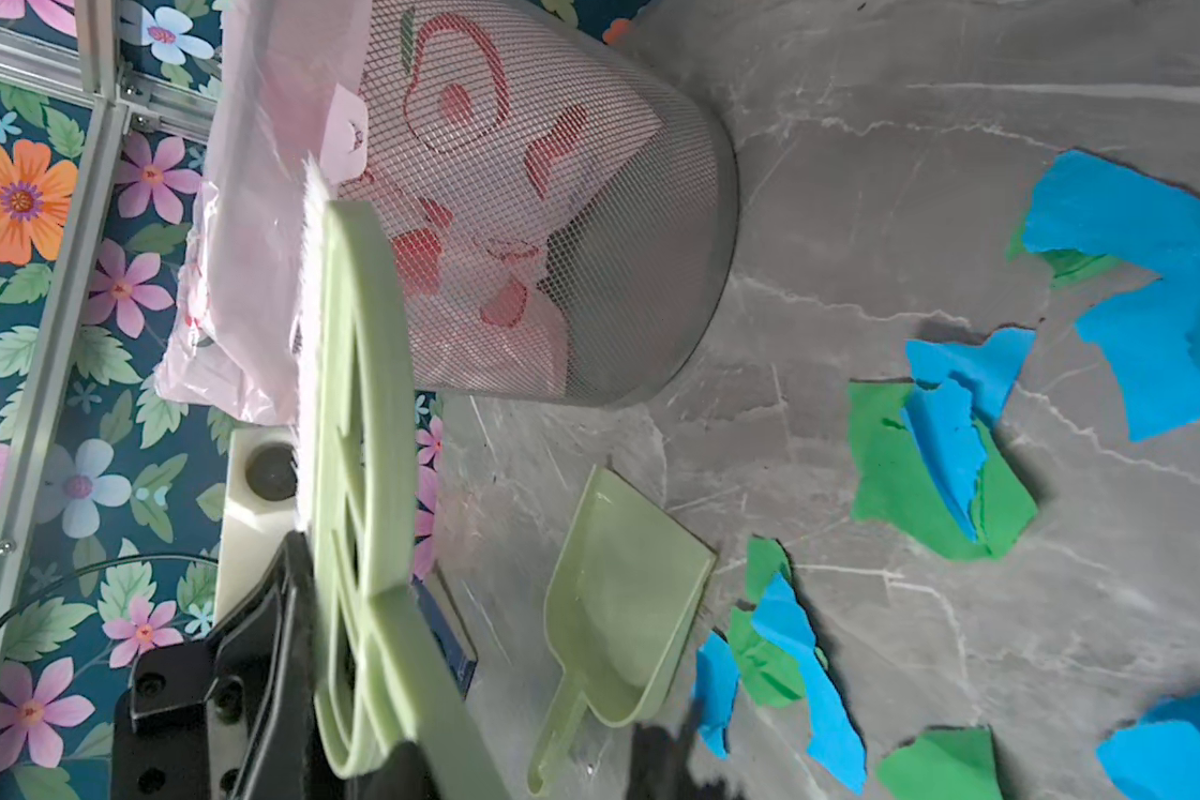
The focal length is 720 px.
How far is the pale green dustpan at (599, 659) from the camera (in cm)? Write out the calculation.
Real span ≈ 18.8 cm
Edges: (561, 765), (656, 506)
Span in the image = √((656 − 561)² + (765 − 506)²) = 276 px
Distance from the camera = focal length × real span ÷ span in the image = 720 × 18.8 ÷ 276 = 49.0 cm
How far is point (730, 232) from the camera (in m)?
0.426
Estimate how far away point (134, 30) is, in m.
0.687
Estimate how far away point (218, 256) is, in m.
0.300
